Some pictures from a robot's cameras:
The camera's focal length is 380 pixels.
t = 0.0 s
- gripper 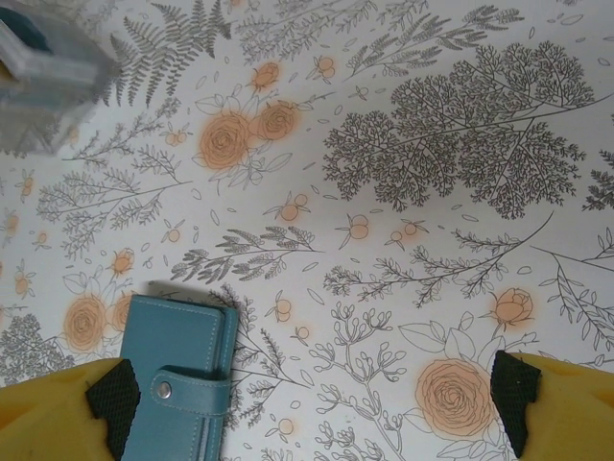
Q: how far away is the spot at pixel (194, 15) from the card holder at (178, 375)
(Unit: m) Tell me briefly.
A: Roughly 0.279 m in a straight line.
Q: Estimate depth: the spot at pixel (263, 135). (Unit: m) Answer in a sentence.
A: It's about 0.264 m away.
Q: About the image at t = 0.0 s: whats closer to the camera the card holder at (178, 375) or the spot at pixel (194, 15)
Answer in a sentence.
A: The closer one is the card holder at (178, 375).
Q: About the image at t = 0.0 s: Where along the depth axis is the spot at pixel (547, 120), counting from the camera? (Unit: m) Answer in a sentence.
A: It's about 0.208 m away.
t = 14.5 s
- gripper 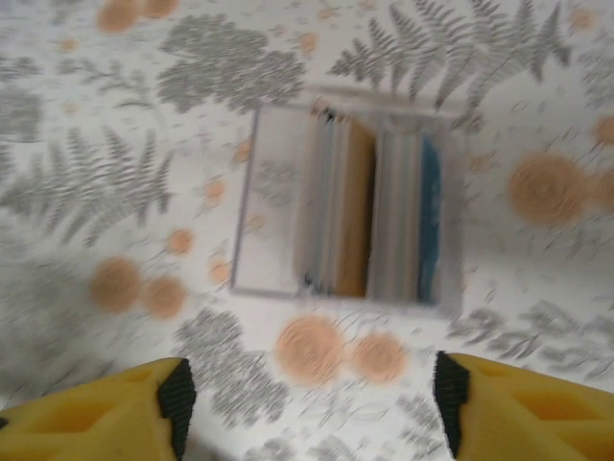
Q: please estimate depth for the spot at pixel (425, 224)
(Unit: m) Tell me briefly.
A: Approximately 0.184 m.
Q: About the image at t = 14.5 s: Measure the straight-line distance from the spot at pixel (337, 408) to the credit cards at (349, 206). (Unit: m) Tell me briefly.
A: Best guess: 0.122 m.
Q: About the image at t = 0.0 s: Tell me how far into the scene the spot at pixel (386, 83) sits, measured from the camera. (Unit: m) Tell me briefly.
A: Estimated at 0.243 m.
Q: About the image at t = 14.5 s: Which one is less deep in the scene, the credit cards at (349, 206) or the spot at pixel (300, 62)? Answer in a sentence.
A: The credit cards at (349, 206) are closer.
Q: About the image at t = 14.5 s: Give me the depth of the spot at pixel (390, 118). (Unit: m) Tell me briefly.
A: Approximately 0.254 m.
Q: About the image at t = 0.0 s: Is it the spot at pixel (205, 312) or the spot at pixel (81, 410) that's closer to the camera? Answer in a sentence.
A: The spot at pixel (81, 410) is in front.
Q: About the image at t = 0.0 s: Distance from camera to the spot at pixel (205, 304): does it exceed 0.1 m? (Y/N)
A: Y.
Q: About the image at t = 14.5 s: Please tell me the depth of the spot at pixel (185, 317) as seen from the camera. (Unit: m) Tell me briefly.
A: Roughly 0.249 m.
